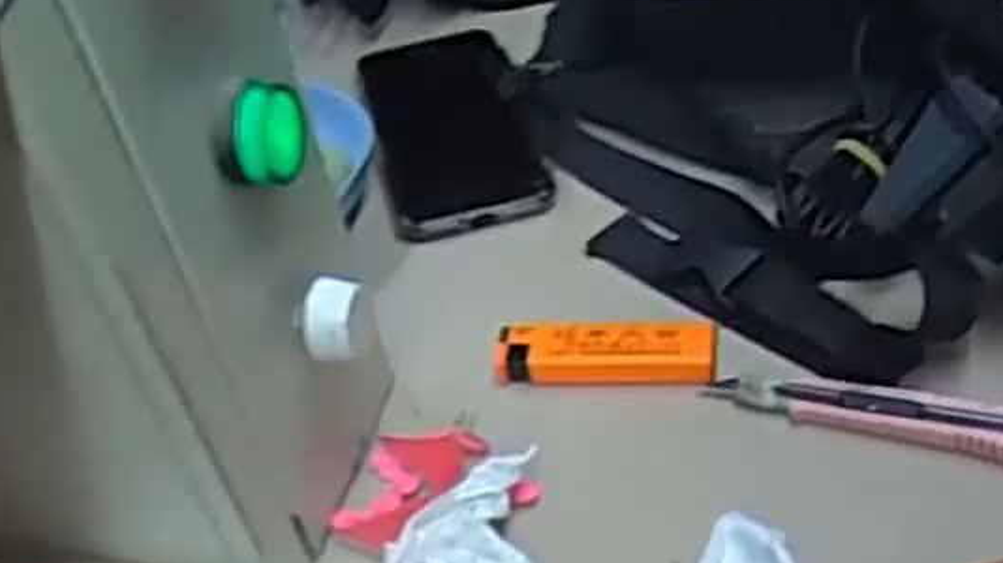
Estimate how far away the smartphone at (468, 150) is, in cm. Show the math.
Edge pixels: (430, 37), (480, 229)
Real span parallel to the image plane ≈ 8.9 cm
Span in the image = √((480 - 430)² + (229 - 37)²) = 198 px
Focal length ≈ 1380 px
Depth = focal length × real span / span in the image = 1380 × 8.9 / 198 = 62.0 cm
